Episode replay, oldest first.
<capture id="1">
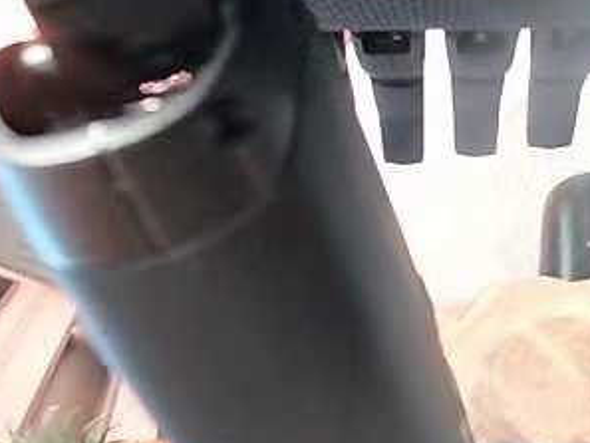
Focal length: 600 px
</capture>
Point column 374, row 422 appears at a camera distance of 77 millimeters.
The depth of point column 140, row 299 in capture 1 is 65 millimeters.
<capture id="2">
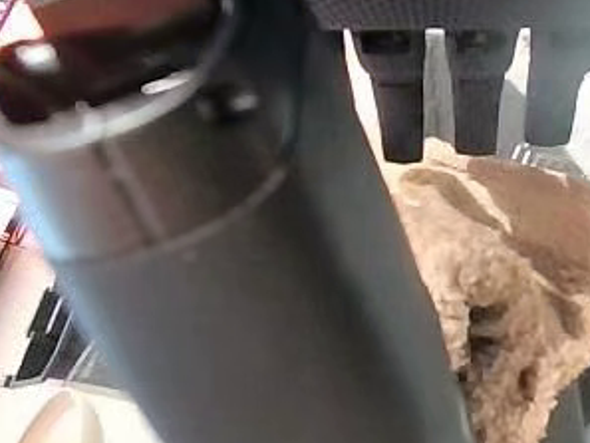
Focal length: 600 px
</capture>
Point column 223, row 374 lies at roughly 71 millimeters from the camera.
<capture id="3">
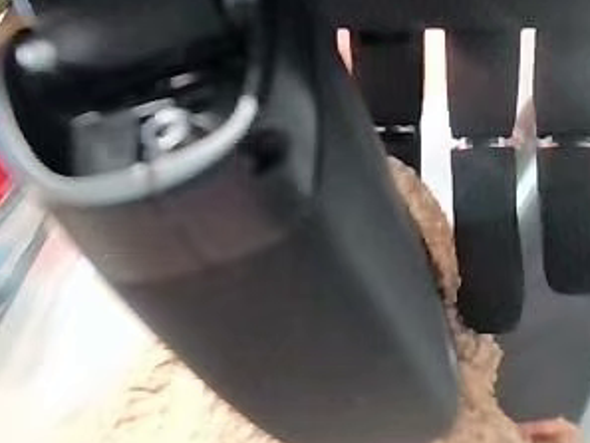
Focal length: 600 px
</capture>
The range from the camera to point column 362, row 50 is 119 millimeters.
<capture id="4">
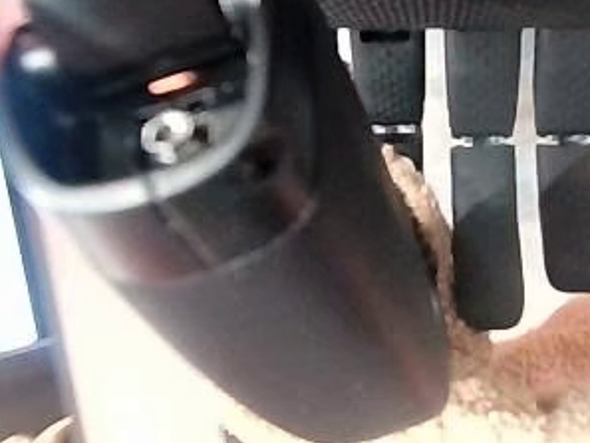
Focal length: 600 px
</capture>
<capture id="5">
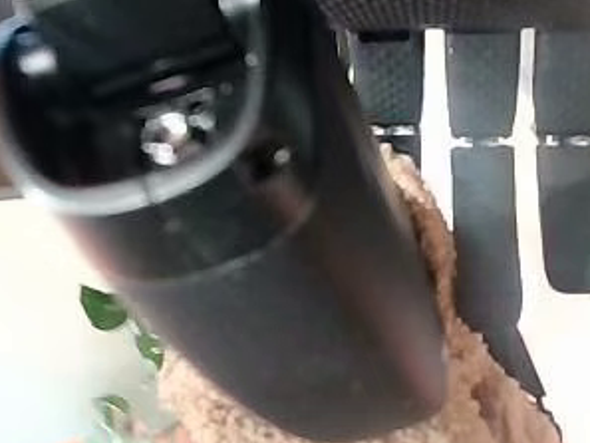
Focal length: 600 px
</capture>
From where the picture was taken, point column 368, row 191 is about 77 millimeters away.
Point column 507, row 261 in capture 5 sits 121 millimeters from the camera.
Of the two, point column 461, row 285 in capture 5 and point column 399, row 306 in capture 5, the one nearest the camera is point column 399, row 306 in capture 5.
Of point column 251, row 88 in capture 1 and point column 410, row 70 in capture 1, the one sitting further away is point column 410, row 70 in capture 1.
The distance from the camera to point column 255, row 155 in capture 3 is 57 millimeters.
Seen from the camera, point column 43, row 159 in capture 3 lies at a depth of 65 millimeters.
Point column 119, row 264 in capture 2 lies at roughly 63 millimeters from the camera.
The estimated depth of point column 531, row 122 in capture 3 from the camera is 126 millimeters.
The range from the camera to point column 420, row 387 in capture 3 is 86 millimeters.
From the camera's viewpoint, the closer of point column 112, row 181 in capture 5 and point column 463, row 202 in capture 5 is point column 112, row 181 in capture 5.
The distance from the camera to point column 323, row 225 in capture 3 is 63 millimeters.
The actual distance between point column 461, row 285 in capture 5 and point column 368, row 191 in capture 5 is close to 56 millimeters.
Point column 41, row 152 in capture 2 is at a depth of 58 millimeters.
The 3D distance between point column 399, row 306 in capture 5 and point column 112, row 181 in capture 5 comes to 41 millimeters.
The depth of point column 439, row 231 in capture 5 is 120 millimeters.
